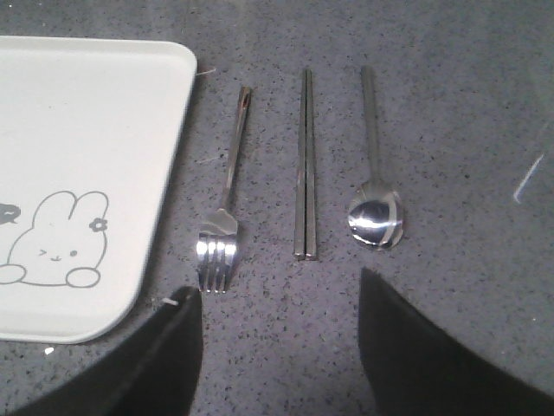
I need to know: is the spoon near (375, 186) over 20 inches from the camera?
Answer: nope
How far away does the tray near (86, 157) sit from the point where this was shot (inches)? No need to be exact. Write numbers in words.
Answer: twelve inches
please estimate depth for the spot at (95, 164)
I need it in inches. No need to be exact. Write numbers in words.
Answer: twelve inches
How far back from the lens is the steel fork near (227, 196) (inches)? No need to be exact. Write numbers in words.
Answer: twelve inches
